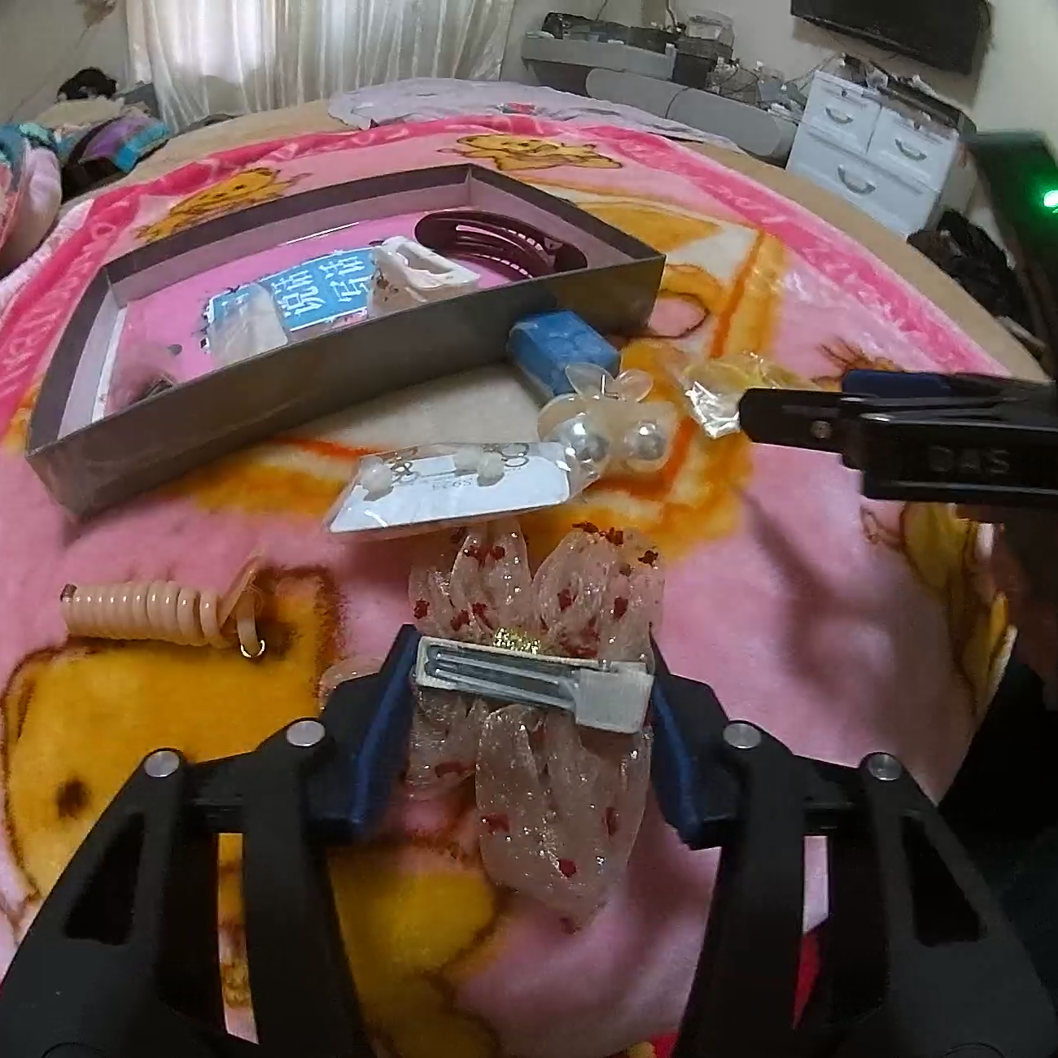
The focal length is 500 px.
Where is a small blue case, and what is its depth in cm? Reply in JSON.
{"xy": [563, 345], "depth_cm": 18.8}
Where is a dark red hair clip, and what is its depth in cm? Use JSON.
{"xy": [496, 240], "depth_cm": 26.1}
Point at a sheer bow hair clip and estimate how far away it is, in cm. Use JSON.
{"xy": [546, 601], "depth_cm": 10.5}
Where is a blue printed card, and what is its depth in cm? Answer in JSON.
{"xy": [311, 298], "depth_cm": 24.1}
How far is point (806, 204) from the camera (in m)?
0.52
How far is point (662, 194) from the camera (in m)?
0.42
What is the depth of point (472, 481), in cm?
13.3
